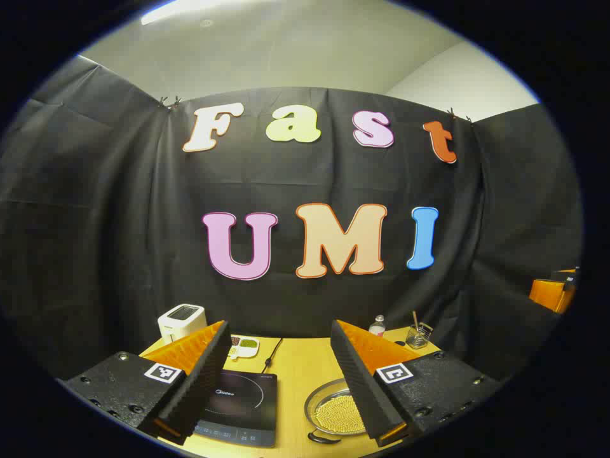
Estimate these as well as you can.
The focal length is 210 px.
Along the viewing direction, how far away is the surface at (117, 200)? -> 0.555 meters
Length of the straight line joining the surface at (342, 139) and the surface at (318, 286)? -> 0.689 meters
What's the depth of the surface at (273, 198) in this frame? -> 0.758 meters
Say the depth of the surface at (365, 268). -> 0.768 meters
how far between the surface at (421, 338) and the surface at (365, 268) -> 0.423 meters
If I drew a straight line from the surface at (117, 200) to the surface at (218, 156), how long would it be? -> 0.492 meters
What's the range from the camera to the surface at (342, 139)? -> 0.776 meters
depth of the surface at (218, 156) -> 0.745 meters
